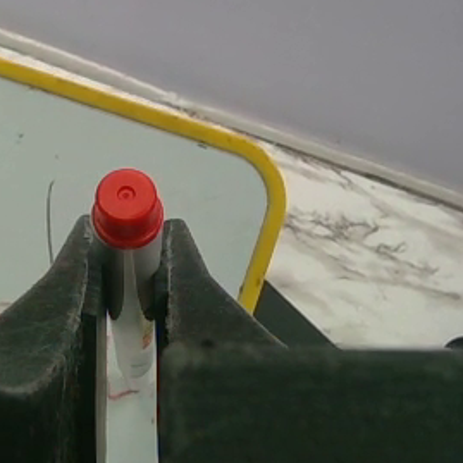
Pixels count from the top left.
(1) After the wrist spins the camera 180 degrees about its viewing axis, where does the red marker cap at (126, 216) appear, right or left?
Solution: Right.
(2) If the red marker cap at (126, 216) were pushed sideways toward the image's middle, would it go right or left?
Solution: Right.
